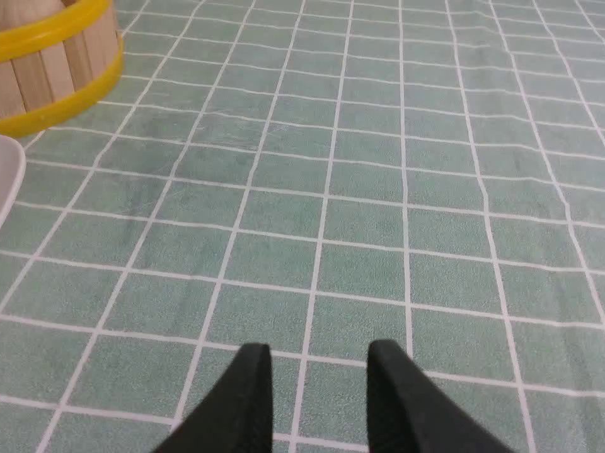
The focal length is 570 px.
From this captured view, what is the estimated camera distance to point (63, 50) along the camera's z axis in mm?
373

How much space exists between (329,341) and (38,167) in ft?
0.711

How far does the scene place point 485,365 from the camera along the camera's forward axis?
0.260 meters

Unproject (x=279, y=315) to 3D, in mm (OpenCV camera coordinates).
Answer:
(-11, 43, 276)

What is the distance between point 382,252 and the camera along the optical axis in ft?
1.029

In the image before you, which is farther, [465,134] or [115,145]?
[465,134]

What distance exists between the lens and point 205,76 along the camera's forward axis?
45.7 cm

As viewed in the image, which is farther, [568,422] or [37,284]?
[37,284]

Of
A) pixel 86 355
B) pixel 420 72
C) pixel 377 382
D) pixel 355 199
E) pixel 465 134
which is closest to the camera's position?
pixel 377 382

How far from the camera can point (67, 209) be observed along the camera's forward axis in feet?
1.068

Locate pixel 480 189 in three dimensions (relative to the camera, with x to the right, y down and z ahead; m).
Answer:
(0.112, -0.023, 0.362)

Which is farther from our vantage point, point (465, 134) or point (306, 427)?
point (465, 134)

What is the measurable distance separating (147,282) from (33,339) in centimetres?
5.7

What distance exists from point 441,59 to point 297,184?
22.8 cm

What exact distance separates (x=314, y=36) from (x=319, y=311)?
33.0cm

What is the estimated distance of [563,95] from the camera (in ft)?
1.532

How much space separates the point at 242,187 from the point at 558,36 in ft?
1.272

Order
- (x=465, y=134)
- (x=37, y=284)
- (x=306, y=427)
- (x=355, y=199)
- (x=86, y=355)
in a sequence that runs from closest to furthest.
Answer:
(x=306, y=427)
(x=86, y=355)
(x=37, y=284)
(x=355, y=199)
(x=465, y=134)

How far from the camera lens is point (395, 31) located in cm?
54.7

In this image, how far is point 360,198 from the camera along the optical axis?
348 millimetres

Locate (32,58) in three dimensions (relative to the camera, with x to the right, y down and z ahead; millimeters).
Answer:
(-168, -104, 357)

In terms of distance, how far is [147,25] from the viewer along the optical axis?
524 mm

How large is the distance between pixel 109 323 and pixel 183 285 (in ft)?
0.130
